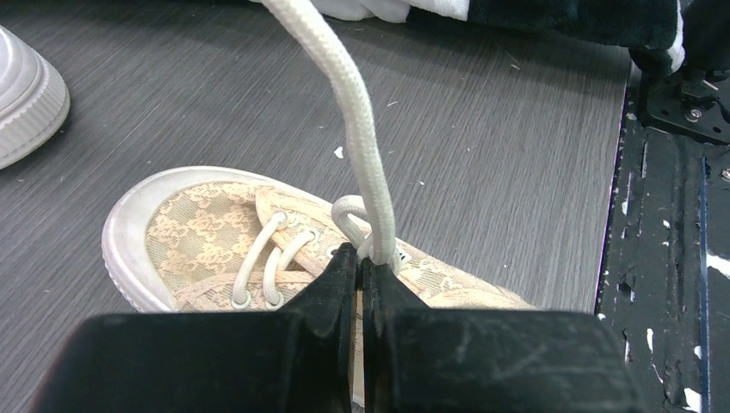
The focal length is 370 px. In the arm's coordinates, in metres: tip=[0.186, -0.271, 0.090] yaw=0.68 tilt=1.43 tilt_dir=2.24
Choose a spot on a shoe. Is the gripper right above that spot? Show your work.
Shoe: pixel (34, 92)
Going straight down, the gripper lands at: (358, 253)
Error right in the image ~ -0.205 m
Error up in the image ~ 0.122 m
Image right, in the arm's axes = (cos(yaw), sin(yaw)) = (cos(0.68), sin(0.68)) = (0.778, 0.629)
Image up, in the arm's axes = (-sin(yaw), cos(yaw)) = (-0.629, 0.778)
Move = error right * image right + error up * image up = -0.205 * (0.778, 0.629) + 0.122 * (-0.629, 0.778) = (-0.236, -0.034) m
Goal = tip + move = (0.186, -0.271) + (-0.236, -0.034) = (-0.050, -0.305) m
Length of the move = sqrt((-0.236)**2 + (-0.034)**2) = 0.238 m
Lined up (within 0.02 m)? 0.238 >= 0.02, so no
